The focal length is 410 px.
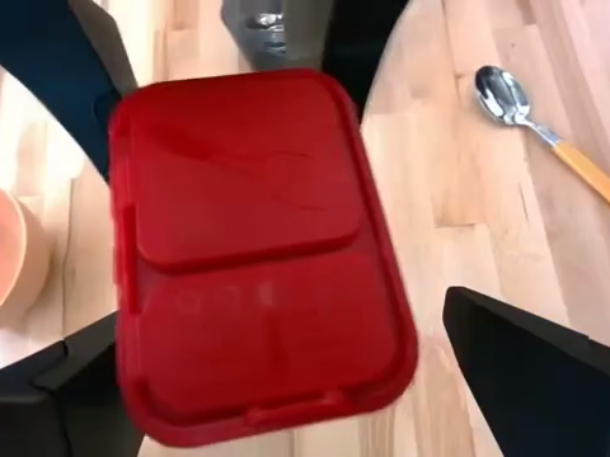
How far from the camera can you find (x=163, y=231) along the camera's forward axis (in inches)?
2.58

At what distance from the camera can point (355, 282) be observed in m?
0.07

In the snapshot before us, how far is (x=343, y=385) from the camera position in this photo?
0.06 metres

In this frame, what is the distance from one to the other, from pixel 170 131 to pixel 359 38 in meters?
0.05

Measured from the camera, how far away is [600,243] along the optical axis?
0.36 m

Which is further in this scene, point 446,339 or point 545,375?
point 446,339

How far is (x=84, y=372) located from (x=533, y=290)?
0.37 metres

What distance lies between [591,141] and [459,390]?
254 millimetres

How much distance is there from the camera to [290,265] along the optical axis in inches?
2.59

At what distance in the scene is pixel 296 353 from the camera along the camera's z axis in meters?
0.06

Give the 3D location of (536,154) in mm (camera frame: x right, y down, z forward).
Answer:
(211, -68, 390)

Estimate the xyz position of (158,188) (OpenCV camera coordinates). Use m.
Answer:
(-0.025, -0.007, 0.068)

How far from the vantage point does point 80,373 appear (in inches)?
2.44

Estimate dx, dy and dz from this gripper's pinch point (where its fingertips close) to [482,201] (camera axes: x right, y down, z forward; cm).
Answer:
(15.7, -4.5, 27.2)

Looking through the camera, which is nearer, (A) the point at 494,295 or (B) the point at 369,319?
(B) the point at 369,319

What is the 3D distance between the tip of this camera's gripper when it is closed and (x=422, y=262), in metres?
0.28

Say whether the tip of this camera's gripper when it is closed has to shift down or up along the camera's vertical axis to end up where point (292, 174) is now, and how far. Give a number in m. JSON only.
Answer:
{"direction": "up", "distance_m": 0.029}

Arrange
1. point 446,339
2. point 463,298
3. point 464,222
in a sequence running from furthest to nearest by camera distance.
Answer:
point 464,222
point 446,339
point 463,298

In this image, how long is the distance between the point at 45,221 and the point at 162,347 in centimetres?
43.9

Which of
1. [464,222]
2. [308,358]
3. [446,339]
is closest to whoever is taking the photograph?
[308,358]

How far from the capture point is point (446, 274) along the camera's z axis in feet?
1.20

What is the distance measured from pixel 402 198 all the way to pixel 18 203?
0.34 metres

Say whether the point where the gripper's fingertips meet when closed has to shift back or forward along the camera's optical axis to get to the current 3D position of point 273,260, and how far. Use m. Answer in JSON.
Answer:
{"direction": "back", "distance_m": 0.044}

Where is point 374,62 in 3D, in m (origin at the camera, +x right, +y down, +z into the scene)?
(0.015, -0.037, 0.094)

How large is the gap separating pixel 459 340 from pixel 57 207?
1.439 feet

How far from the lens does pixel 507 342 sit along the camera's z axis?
0.278ft
